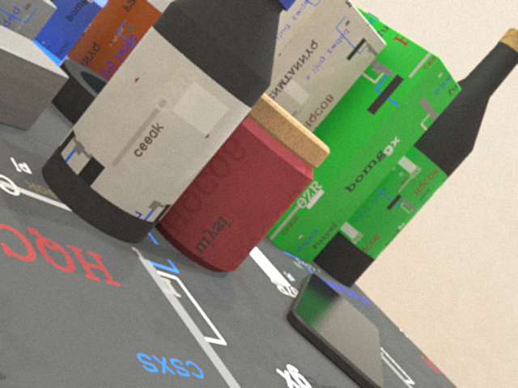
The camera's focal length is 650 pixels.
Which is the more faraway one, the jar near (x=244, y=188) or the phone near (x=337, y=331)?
the phone

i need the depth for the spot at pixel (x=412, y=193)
0.631 m

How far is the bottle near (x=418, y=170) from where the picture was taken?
0.625 m

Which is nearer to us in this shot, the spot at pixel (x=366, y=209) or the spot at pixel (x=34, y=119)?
the spot at pixel (x=34, y=119)

